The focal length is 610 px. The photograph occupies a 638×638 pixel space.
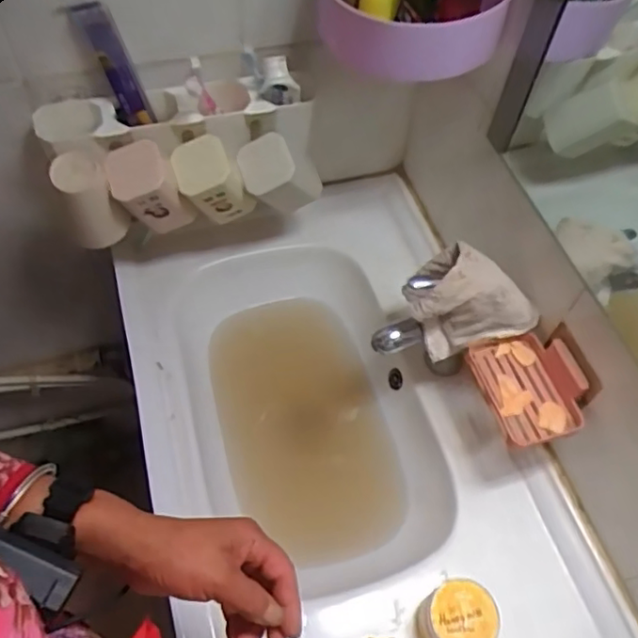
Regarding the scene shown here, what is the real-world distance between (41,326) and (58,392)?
7.68 inches

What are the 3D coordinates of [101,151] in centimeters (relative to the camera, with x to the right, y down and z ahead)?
(-23.3, -17.9, 65.5)

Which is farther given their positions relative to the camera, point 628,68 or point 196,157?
point 628,68

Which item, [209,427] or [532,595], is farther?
[209,427]

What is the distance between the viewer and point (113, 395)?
3.834 feet

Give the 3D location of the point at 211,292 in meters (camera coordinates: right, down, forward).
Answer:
(-0.153, -0.038, 0.867)

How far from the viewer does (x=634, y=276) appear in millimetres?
756

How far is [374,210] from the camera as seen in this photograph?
36.34 inches

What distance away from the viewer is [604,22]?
622mm

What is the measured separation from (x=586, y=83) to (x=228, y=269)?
1.816 feet

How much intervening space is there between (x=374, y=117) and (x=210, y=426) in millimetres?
451

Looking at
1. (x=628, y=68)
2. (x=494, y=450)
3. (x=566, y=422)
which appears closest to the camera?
(x=566, y=422)

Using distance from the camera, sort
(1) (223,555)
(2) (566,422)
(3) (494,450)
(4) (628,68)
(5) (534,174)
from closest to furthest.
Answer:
(1) (223,555) → (2) (566,422) → (3) (494,450) → (4) (628,68) → (5) (534,174)

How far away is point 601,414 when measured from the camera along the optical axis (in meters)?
0.688

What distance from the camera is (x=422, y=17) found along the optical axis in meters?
0.561

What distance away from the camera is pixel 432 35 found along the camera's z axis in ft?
1.895

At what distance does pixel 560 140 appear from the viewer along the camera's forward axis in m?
0.879

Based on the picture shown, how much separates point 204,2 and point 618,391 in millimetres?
627

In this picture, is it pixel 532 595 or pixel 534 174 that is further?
pixel 534 174

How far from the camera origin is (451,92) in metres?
0.693

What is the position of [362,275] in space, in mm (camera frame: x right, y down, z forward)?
(65, -65, 906)

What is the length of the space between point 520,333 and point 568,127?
35.3 centimetres

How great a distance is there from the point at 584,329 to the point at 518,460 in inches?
6.89
